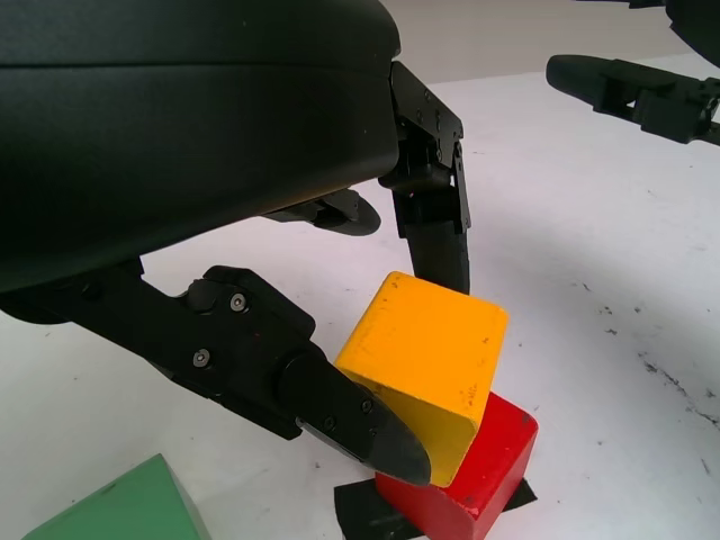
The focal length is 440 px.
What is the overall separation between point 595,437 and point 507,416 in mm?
65

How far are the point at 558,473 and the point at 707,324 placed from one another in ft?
0.43

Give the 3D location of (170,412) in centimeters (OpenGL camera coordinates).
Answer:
(-9.7, -7.6, -22.7)

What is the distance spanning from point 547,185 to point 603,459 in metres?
0.21

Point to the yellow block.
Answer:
[422, 365]

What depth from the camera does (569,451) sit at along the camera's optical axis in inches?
7.80

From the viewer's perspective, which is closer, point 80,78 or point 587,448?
point 80,78

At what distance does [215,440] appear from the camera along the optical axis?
0.704 ft

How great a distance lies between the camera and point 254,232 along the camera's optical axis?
330 mm

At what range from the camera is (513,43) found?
19.72 inches

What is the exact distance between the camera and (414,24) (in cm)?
47.9

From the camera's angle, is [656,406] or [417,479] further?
[656,406]

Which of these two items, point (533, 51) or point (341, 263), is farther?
point (533, 51)

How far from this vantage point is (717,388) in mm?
215

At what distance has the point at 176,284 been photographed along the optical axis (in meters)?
0.30

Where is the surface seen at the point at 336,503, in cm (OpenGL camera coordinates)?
(-1.0, -10.4, -19.2)

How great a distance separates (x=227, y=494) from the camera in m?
0.20

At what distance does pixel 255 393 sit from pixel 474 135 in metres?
0.37
